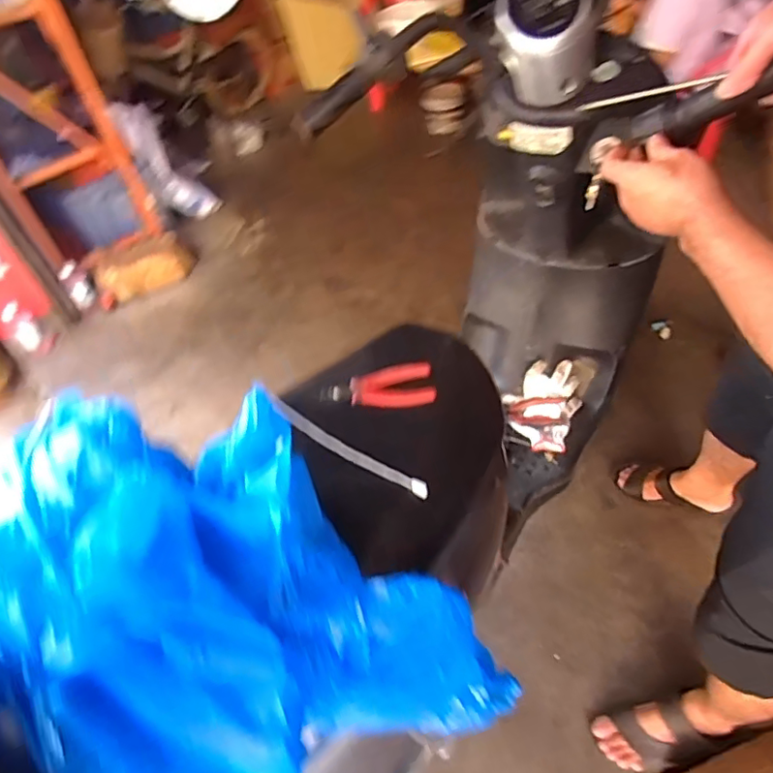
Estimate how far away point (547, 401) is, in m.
1.09
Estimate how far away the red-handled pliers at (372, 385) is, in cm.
62.9
